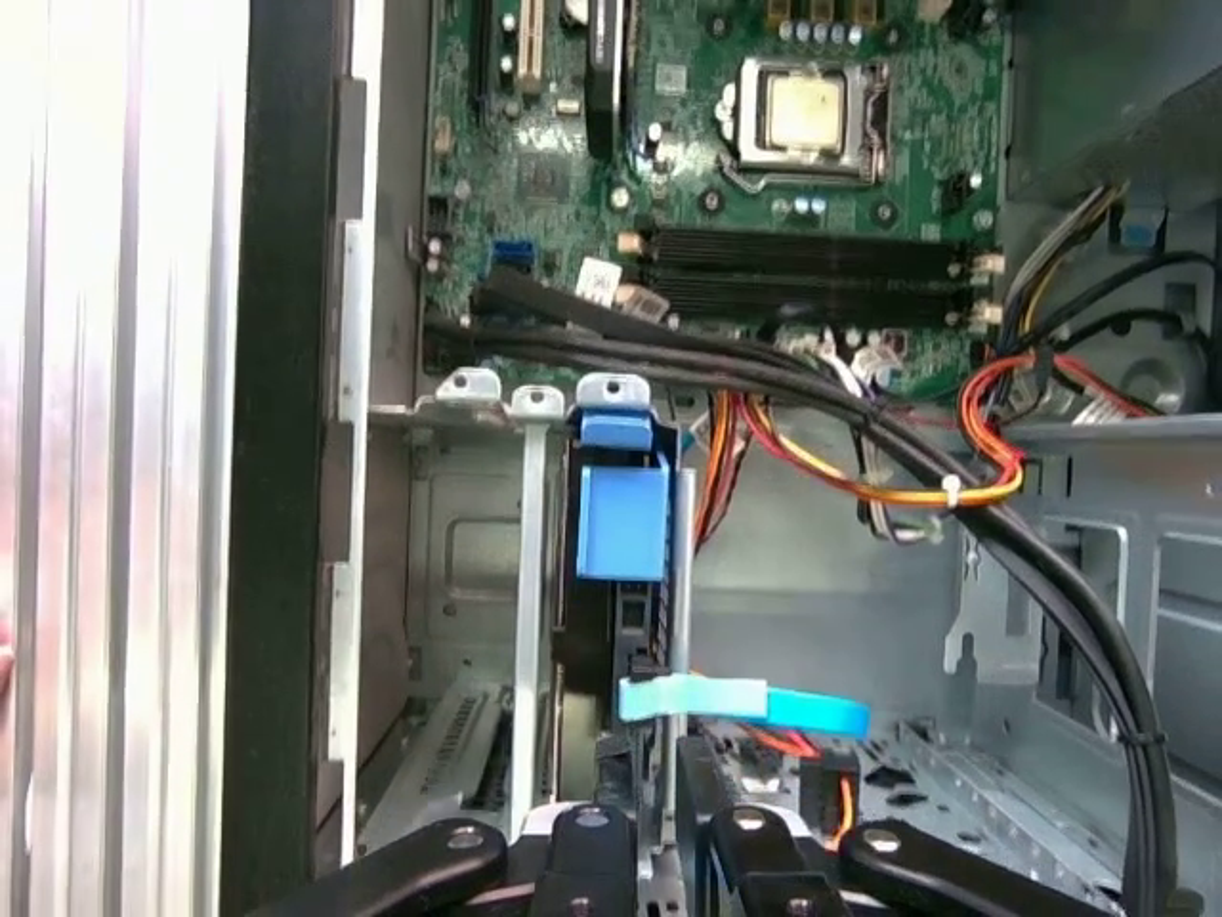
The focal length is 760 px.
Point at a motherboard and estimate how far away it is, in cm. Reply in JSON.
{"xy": [739, 161], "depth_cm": 31.7}
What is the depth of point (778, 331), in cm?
30.9
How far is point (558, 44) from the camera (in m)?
0.315
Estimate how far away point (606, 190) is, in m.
0.318
